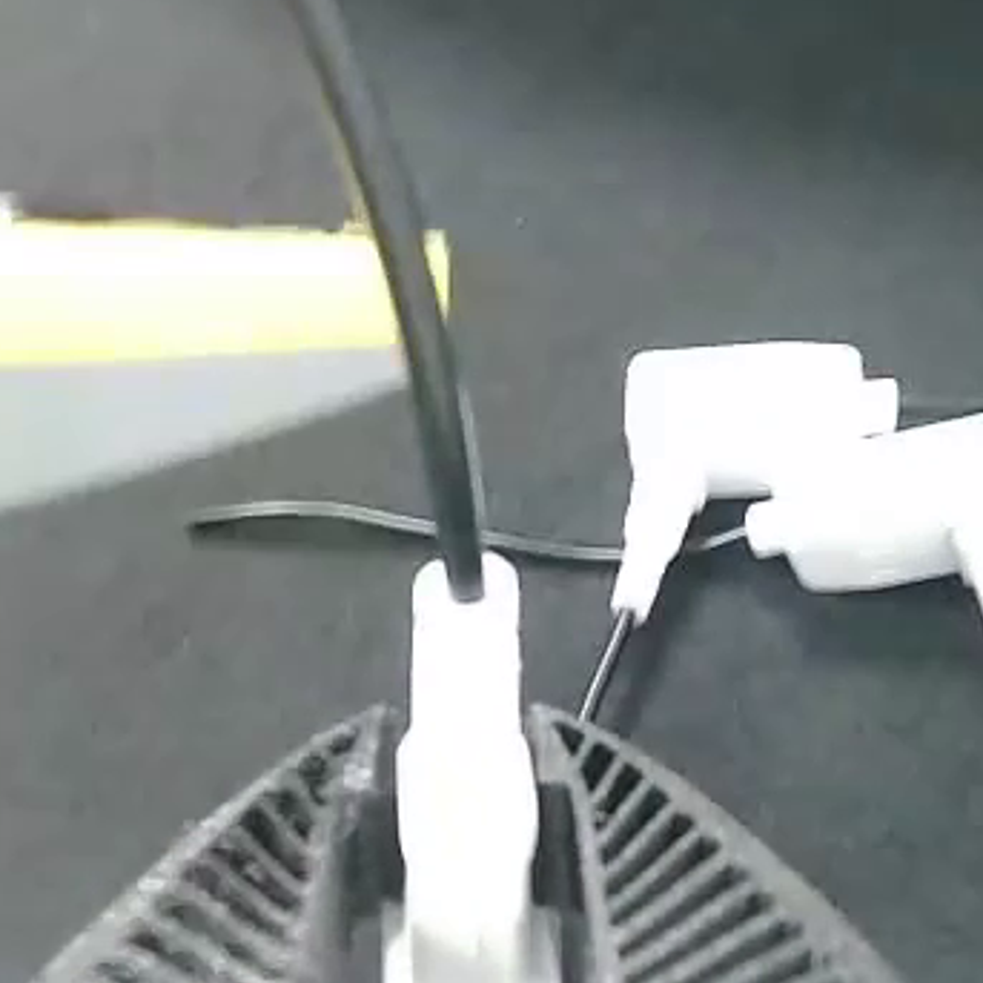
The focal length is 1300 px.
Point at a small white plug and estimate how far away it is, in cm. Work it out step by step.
Position in the image: (468, 961)
Opposite edges: (399, 833), (537, 833)
Apparent size = 537 - 399 = 138 px
True size: about 1.3 cm
Distance = focal length * true size / apparent size = 1300 * 1.3 / 138 = 12.2 cm
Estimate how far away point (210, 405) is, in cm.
12.8
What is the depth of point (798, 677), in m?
0.262
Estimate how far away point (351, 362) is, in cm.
13.0
